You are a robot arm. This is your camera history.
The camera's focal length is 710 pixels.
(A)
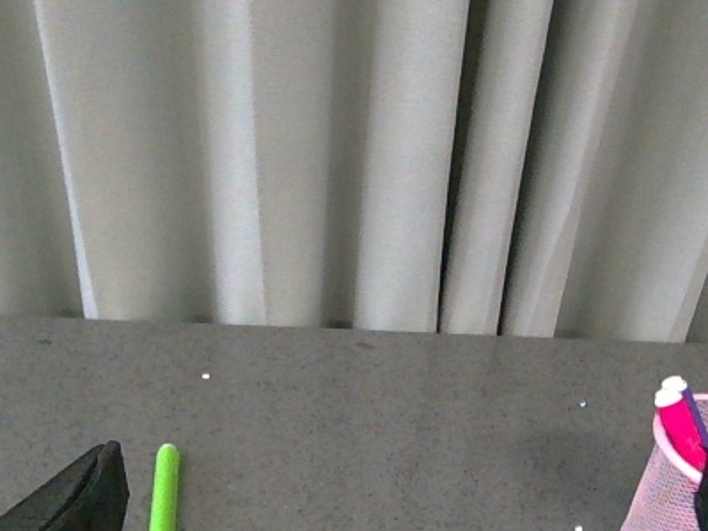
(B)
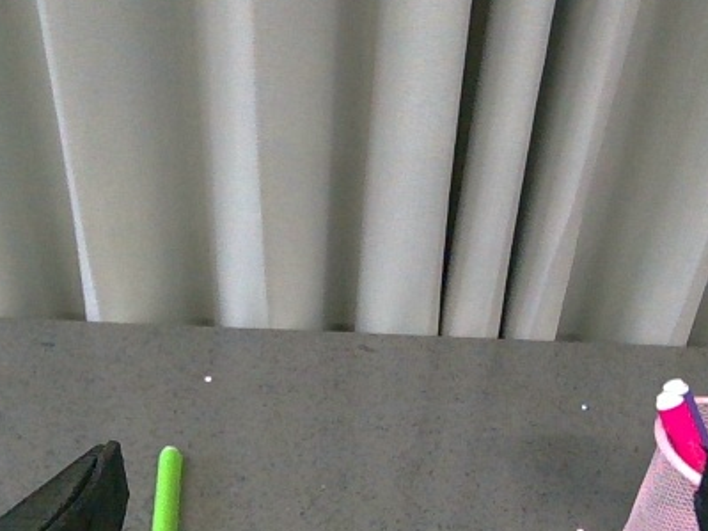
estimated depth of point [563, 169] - 58.7 cm.
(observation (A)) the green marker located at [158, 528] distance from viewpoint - 42.0 cm.
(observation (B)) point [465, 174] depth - 60.6 cm.
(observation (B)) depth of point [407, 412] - 55.7 cm.
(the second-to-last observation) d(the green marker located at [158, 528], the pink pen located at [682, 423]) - 31.5 cm.
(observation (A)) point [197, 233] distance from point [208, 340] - 9.9 cm.
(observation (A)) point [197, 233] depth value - 65.3 cm.
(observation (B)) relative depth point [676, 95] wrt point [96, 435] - 8.1 cm.
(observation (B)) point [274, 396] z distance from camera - 56.6 cm.
